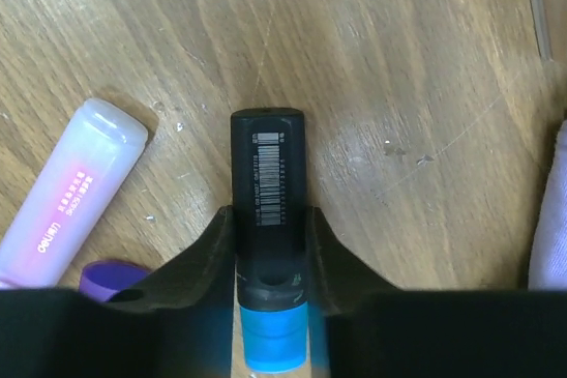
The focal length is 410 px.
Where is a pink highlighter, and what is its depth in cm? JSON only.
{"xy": [63, 191], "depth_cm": 13.2}
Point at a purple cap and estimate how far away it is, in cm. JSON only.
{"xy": [111, 275], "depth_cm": 14.8}
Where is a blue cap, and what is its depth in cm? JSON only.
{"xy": [274, 337], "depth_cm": 13.5}
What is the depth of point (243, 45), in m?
0.130
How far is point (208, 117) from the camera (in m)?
0.138
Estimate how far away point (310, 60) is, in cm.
13.3
